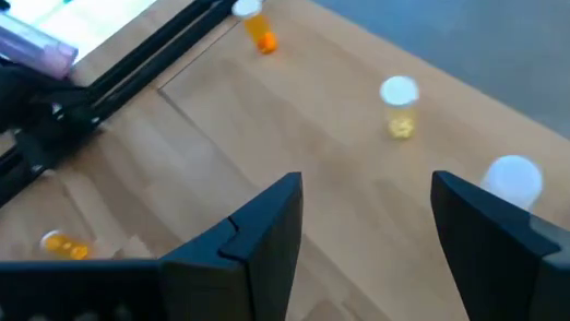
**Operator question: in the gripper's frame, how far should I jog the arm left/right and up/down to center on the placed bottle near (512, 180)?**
right by 97 mm, then down by 54 mm

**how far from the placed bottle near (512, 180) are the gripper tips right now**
147 mm

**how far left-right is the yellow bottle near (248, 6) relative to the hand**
left by 101 mm

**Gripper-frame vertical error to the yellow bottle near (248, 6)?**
up by 43 mm

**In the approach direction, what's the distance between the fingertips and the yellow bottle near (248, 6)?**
272 mm

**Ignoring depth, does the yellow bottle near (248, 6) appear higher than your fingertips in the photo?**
yes

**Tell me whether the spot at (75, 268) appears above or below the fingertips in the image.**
below

